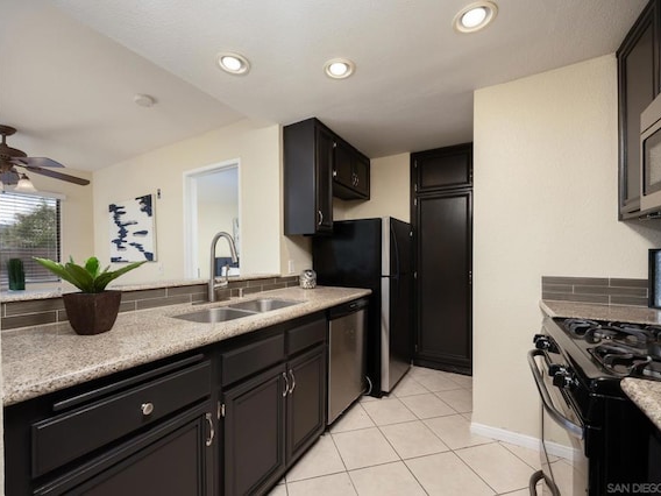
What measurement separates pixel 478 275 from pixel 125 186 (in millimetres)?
4406

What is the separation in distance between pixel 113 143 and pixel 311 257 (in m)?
2.72

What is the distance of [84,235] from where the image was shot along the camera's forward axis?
4276mm

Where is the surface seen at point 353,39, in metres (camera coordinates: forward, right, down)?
(1.45, 0.11, -1.06)

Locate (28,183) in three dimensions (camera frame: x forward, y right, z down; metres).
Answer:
(2.82, -3.09, -0.66)

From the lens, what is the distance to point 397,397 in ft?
8.01

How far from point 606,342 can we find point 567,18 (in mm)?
1440

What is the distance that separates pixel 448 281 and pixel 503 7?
2.27 m

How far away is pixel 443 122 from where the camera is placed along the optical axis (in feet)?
8.00

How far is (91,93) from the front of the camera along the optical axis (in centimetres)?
225

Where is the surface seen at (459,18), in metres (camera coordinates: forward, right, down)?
(1.33, 0.59, -1.06)

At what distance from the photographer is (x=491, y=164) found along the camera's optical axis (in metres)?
1.91

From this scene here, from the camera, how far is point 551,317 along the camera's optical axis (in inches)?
56.8

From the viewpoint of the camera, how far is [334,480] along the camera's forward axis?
1.53 metres

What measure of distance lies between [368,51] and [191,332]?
1.65 meters

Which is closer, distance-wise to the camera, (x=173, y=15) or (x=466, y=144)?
(x=173, y=15)

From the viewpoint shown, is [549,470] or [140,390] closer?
[140,390]

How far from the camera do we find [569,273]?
68.2 inches

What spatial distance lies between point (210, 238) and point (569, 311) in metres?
4.12

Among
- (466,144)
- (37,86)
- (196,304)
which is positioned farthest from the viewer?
(466,144)

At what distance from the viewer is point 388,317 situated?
245cm

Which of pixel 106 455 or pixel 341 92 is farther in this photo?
pixel 341 92

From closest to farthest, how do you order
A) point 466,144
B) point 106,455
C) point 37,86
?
point 106,455
point 37,86
point 466,144
